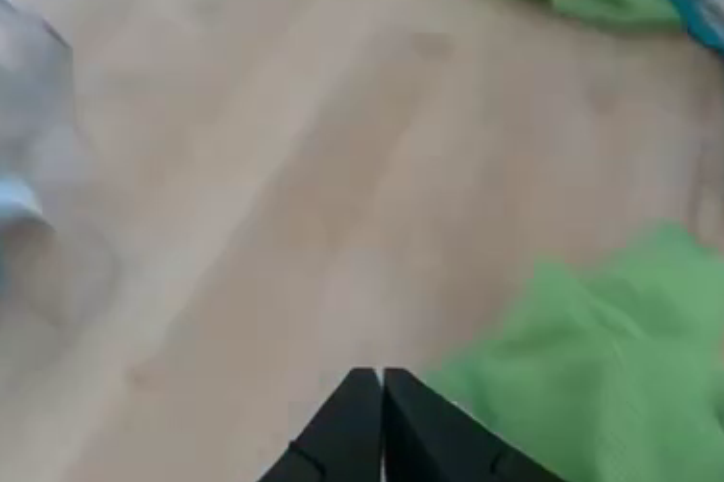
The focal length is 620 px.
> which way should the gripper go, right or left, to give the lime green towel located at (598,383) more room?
left
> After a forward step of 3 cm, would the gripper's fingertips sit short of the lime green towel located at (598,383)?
Yep.
